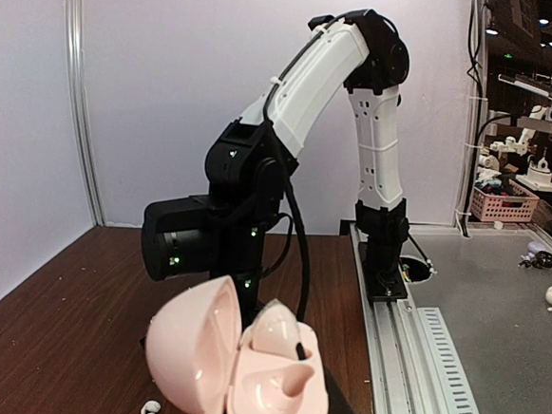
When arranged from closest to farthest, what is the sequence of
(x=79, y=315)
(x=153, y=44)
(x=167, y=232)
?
(x=167, y=232) < (x=79, y=315) < (x=153, y=44)

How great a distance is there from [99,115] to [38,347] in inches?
24.79

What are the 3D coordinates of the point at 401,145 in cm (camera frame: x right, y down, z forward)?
(29.0, -14.3, 69.2)

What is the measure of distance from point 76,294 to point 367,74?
620 millimetres

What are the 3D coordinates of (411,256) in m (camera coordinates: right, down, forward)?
(0.281, 0.102, 0.616)

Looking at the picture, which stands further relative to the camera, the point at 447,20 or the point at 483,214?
the point at 483,214

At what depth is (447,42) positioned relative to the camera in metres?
0.59

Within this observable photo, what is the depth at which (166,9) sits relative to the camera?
65.0 centimetres

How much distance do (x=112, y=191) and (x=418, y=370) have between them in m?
0.87

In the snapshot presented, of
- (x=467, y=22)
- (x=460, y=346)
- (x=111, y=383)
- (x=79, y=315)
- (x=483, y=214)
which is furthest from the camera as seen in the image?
(x=483, y=214)

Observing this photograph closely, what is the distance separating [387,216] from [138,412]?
0.45 m

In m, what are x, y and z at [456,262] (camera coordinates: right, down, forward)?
(0.376, 0.113, 0.586)

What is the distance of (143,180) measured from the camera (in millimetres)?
820

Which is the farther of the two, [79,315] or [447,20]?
[447,20]

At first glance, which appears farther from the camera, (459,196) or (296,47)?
(459,196)

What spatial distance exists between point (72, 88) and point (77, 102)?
0.04 m

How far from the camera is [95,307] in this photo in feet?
1.59

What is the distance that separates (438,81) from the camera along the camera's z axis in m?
0.62

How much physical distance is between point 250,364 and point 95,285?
0.60 m

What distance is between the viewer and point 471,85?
0.61m

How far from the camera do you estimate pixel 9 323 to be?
16.24 inches

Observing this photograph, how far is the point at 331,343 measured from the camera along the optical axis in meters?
0.41

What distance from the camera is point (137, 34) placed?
2.229 feet
